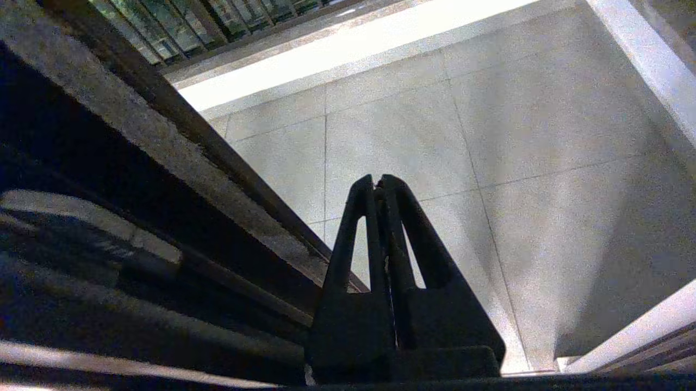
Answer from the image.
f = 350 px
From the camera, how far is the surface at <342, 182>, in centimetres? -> That's 154 cm.
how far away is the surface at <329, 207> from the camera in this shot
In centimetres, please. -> Its depth is about 152 cm.
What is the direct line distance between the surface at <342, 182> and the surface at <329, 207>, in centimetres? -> 13 cm
